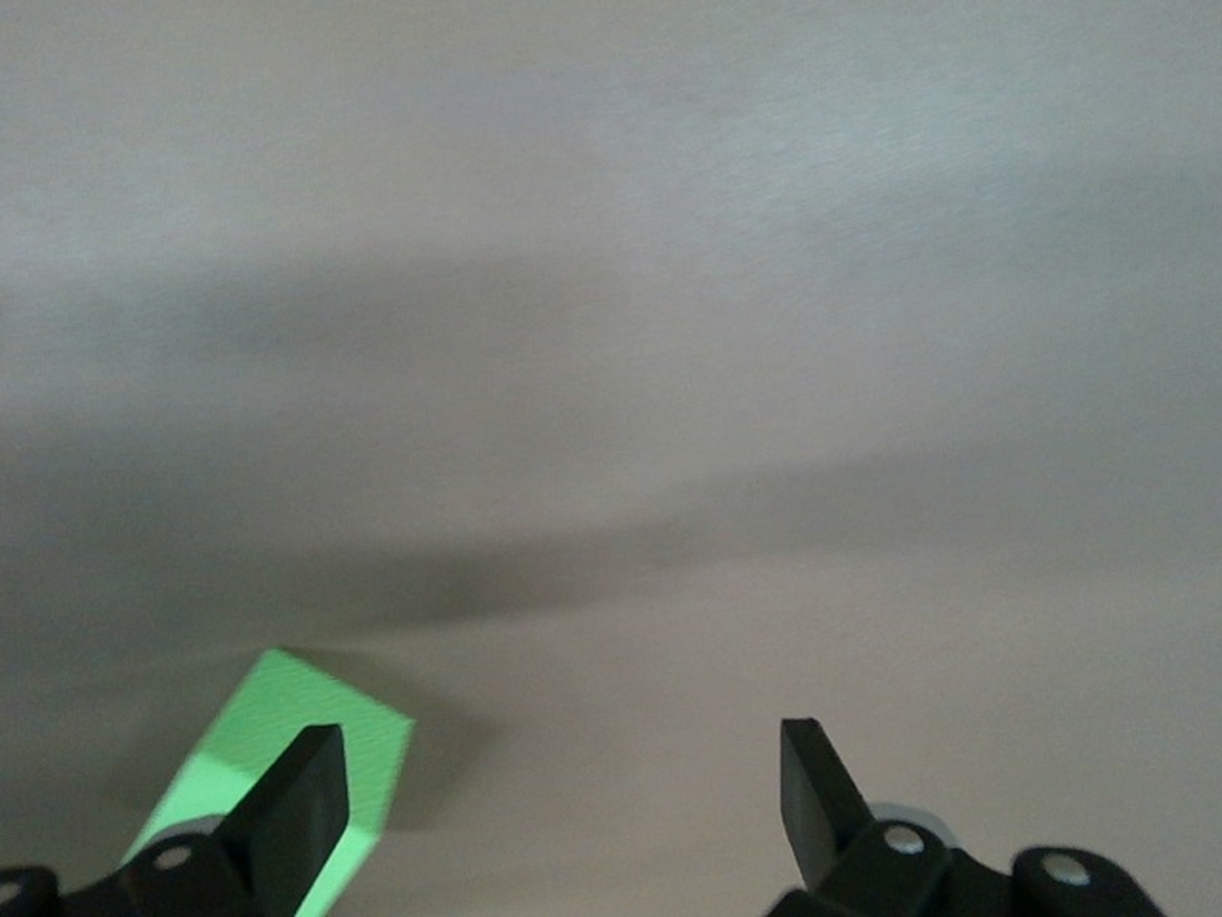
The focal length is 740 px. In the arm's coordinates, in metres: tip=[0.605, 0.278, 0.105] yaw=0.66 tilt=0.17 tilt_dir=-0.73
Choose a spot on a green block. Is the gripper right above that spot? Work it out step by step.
Green block: at (287, 696)
Spot straight below the gripper: (573, 537)
Offset right in the image ≈ -0.106 m
Offset up in the image ≈ -0.053 m
Image right, in the arm's axes = (cos(yaw), sin(yaw)) = (cos(0.66), sin(0.66)) = (0.790, 0.613)
Image up, in the arm's axes = (-sin(yaw), cos(yaw)) = (-0.613, 0.790)
Move = offset right · image right + offset up · image up = -0.106 · (0.790, 0.613) + (-0.053) · (-0.613, 0.790) = (-0.051, -0.107) m
Goal = tip + move = (0.605, 0.278) + (-0.051, -0.107) = (0.554, 0.171) m
Length of the move = √((-0.051)² + (-0.107)²) = 0.119 m
Lined up (within 0.02 m)? 0.119 ≥ 0.02, so no
